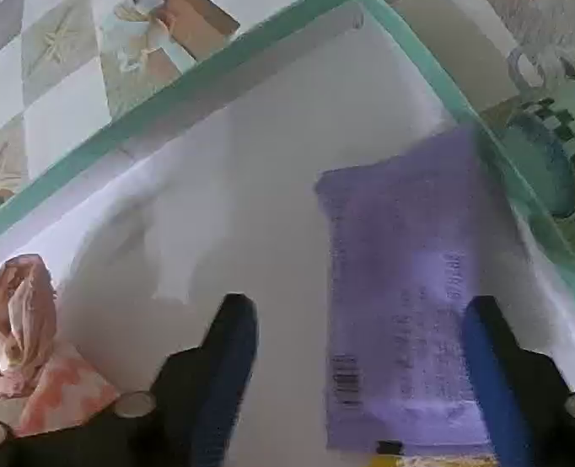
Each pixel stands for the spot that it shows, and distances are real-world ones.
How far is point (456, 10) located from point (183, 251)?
0.157 m

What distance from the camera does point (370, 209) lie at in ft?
0.546

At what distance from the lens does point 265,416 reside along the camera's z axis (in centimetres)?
18.6

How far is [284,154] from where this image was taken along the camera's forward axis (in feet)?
0.684

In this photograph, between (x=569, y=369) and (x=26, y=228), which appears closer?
(x=569, y=369)

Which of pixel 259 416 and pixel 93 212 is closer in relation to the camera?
pixel 259 416

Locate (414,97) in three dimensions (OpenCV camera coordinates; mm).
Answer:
(50, -54, 195)

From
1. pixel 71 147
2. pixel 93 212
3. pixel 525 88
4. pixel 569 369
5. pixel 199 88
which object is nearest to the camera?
pixel 569 369

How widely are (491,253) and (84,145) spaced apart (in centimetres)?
17.1

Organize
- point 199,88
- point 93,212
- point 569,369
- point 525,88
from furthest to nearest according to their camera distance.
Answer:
point 93,212, point 199,88, point 525,88, point 569,369

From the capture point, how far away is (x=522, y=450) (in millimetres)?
67

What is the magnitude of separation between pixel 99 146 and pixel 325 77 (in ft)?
0.339

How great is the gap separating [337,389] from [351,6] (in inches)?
5.90

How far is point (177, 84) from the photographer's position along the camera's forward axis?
0.206 metres

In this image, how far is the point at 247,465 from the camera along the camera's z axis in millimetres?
184

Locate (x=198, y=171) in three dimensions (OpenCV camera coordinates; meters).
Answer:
(-0.039, -0.026, 0.221)

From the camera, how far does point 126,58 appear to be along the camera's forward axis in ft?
0.846

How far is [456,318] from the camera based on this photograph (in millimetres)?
151

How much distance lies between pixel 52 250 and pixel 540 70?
0.239 m

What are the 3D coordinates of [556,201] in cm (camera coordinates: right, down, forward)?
(9.9, -1.0, 17.3)

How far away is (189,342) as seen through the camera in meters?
0.204

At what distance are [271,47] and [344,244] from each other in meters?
0.094

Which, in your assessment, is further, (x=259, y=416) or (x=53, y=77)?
(x=53, y=77)
